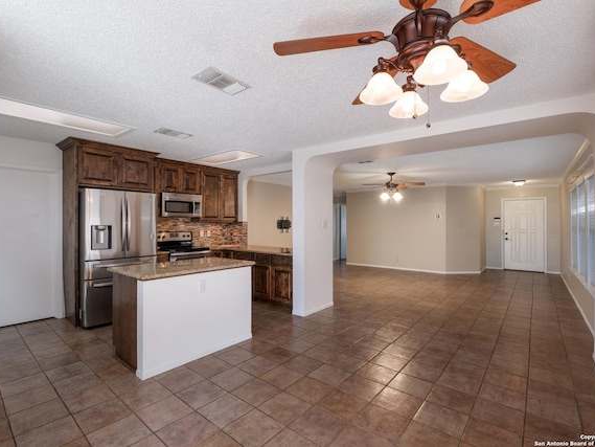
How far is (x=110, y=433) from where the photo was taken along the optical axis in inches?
76.0

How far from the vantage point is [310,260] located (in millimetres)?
4542

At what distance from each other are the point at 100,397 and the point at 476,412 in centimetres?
281

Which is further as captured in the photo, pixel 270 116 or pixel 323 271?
pixel 323 271

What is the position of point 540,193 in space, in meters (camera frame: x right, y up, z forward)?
(6.56, 0.82, 8.51)

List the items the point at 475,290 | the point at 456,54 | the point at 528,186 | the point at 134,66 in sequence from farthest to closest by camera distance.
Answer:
the point at 528,186
the point at 475,290
the point at 134,66
the point at 456,54

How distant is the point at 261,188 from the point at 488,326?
528 cm

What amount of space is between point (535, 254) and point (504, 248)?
0.73m

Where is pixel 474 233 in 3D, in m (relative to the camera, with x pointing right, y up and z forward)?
(4.75, -0.28, 8.41)

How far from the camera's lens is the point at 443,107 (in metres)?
2.89

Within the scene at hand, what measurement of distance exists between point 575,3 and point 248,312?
3.54 metres

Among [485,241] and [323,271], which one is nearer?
[323,271]

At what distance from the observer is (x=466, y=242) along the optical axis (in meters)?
8.40

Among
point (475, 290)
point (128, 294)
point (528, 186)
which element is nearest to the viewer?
point (128, 294)

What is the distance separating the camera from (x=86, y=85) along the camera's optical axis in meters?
2.36

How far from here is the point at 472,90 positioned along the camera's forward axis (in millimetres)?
1487

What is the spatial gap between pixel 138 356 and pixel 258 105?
8.19ft

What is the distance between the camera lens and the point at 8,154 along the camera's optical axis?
151 inches

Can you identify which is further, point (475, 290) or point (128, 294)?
point (475, 290)

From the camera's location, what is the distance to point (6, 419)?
207 cm

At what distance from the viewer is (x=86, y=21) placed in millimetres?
1620

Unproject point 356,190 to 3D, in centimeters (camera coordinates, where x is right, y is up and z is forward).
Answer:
(176, 101, 936)

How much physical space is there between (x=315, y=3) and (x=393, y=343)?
3284 mm
